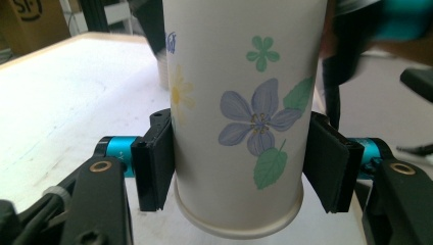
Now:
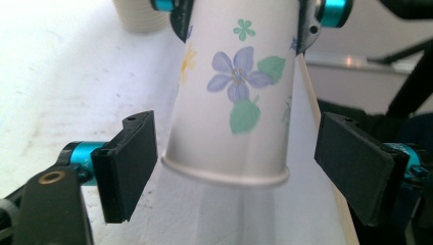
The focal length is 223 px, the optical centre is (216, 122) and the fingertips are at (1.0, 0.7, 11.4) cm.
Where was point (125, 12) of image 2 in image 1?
[165, 72]
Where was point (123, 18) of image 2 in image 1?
[162, 77]
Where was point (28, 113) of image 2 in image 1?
[55, 146]
